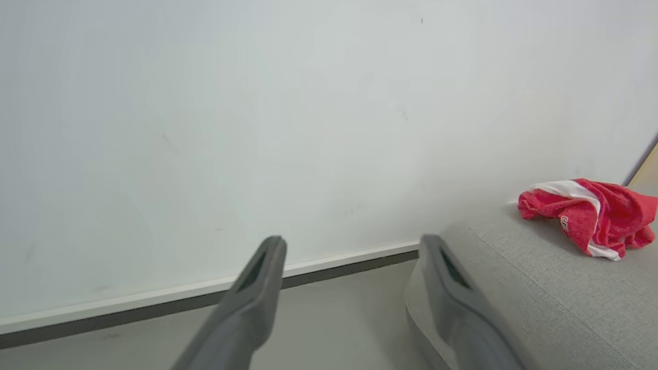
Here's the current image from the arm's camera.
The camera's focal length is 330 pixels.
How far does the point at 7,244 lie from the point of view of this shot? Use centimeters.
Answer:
49.2 centimeters
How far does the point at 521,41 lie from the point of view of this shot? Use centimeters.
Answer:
72.8 centimeters
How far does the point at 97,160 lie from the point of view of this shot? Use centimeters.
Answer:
49.5 centimeters
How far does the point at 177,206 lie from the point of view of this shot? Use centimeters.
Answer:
58.0 centimeters
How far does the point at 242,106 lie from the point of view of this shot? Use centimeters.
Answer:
54.9 centimeters
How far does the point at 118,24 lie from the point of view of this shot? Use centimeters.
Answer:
43.5 centimeters
